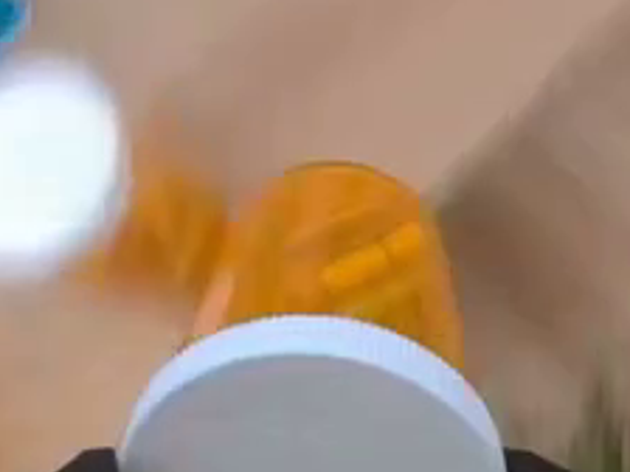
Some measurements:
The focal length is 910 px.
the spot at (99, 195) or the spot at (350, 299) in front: the spot at (350, 299)
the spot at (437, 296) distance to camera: 0.124m
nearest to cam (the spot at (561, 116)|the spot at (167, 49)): the spot at (167, 49)
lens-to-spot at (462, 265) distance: 0.378m
